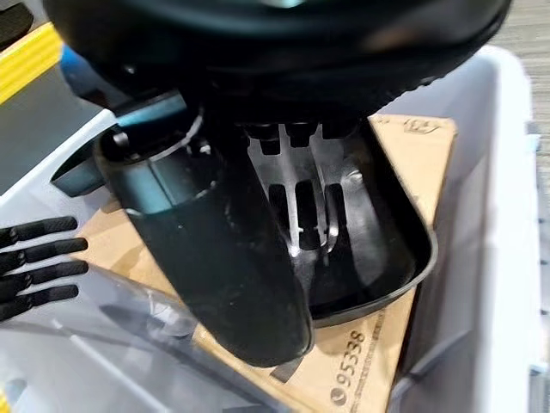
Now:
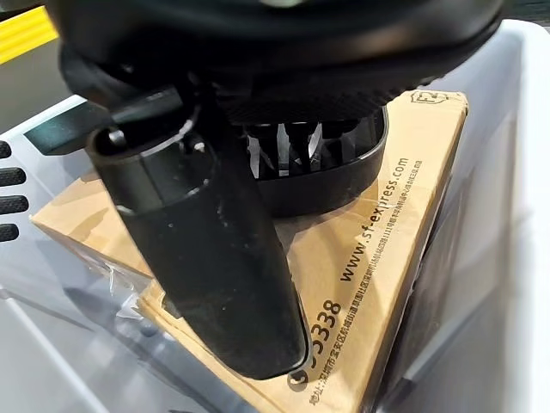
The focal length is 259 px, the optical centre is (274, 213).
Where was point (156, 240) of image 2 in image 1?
on the gripper
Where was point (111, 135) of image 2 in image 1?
on the gripper
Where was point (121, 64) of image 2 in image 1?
on the gripper
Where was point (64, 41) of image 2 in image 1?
on the gripper
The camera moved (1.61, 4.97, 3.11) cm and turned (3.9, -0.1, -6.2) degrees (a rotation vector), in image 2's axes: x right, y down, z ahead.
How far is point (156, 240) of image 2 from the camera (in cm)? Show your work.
In image 1: it moves with the camera, so can't triangulate
Estimated depth ≈ 6.0 cm
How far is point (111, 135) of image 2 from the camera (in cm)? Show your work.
In image 1: it moves with the camera, so can't triangulate
Estimated depth ≈ 5.7 cm
